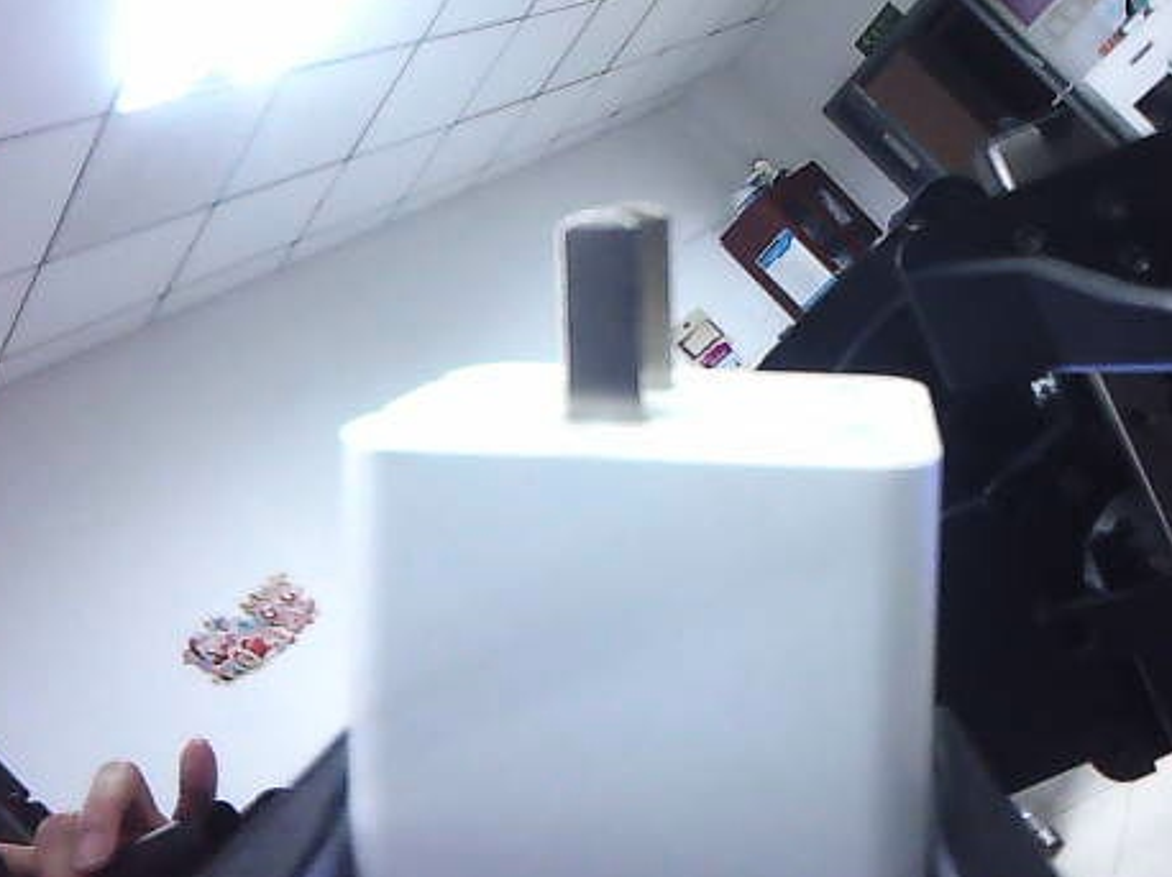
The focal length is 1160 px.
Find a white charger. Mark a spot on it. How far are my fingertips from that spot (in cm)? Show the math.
Where the fingertips would meet: pixel (650, 730), depth: about 9.6 cm
White charger: pixel (641, 630), depth: about 8.3 cm
Ahead = object depth - fingertip depth = 8.3 - 9.6 = -1.3 cm
Right of the fingertips: about 0.0 cm
Down from the fingertips: about -1.2 cm
Total distance = sqrt(ahead^2 + right^2 + down^2) = sqrt((-1.3)^2 + 0.0^2 + (-1.2)^2) = 1.8 cm
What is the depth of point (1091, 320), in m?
0.19
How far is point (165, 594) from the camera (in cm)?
364.8
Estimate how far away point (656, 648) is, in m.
0.08
